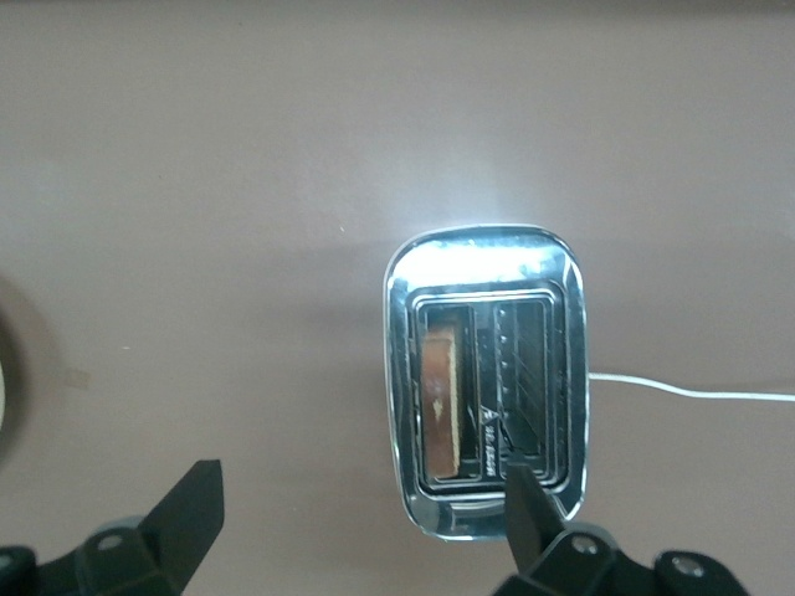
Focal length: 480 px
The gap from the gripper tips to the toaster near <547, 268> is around 24.0 centimetres.
